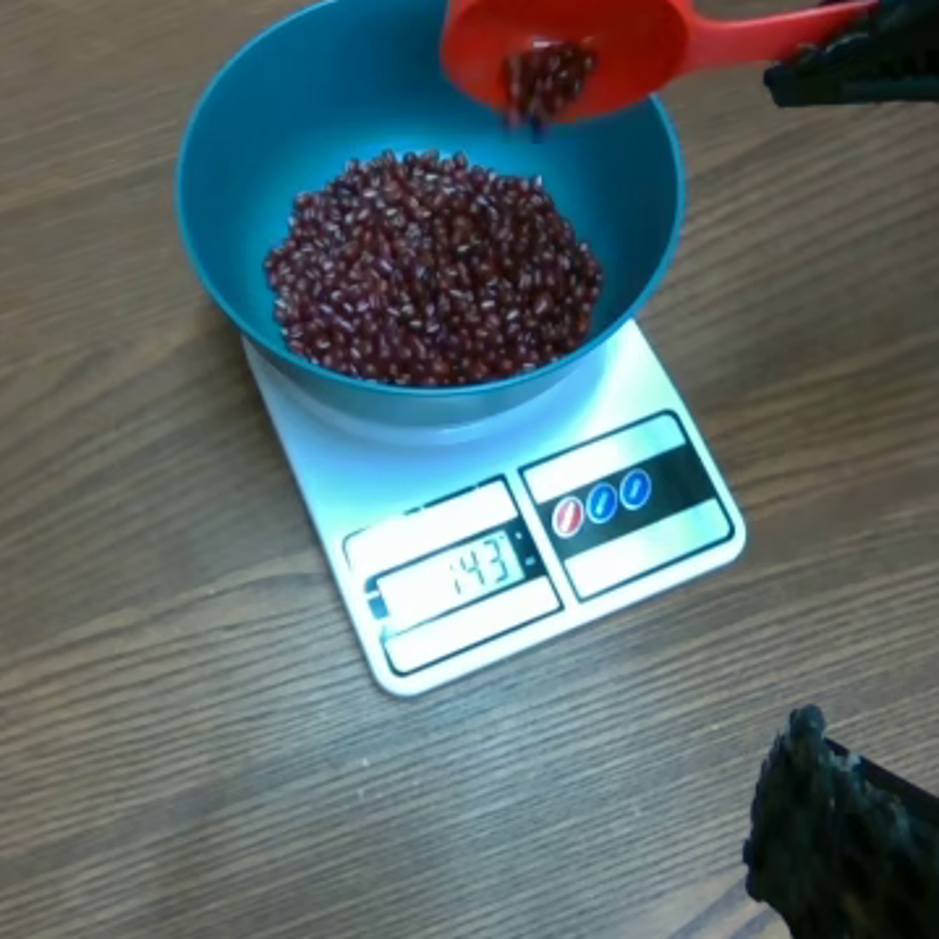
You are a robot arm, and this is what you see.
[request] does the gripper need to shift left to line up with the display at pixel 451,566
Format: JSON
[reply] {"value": false}
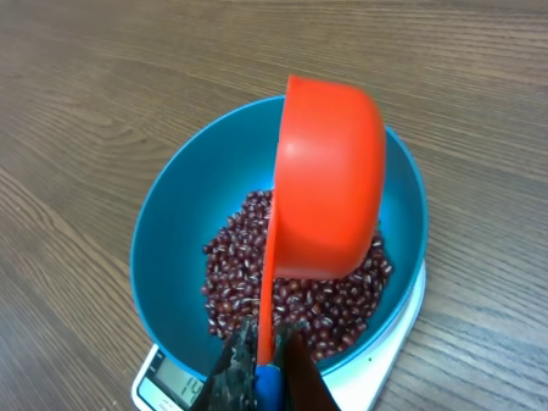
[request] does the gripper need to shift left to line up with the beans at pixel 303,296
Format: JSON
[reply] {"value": false}
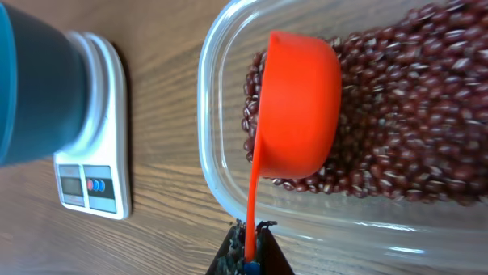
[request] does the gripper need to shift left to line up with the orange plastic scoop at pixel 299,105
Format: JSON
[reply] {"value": false}
